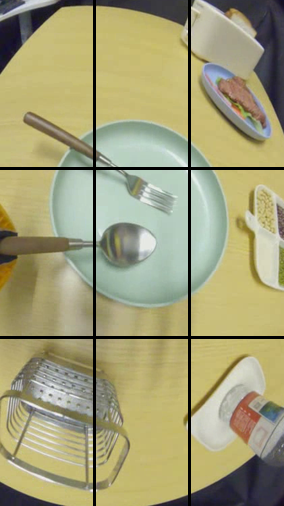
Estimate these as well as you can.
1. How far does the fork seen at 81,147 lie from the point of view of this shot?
0.181 metres.
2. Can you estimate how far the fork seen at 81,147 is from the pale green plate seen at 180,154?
0.140 metres.
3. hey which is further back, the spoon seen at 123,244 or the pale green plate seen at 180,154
The pale green plate.
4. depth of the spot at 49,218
0.199 metres.
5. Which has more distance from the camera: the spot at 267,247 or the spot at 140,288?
The spot at 267,247.
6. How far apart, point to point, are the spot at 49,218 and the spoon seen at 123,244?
0.092 metres.
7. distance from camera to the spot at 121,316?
0.209 metres.
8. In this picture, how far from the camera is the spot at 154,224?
0.230 metres.
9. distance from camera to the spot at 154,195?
0.233 metres.
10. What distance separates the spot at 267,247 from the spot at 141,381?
0.279 metres.
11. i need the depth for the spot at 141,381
0.208 metres.
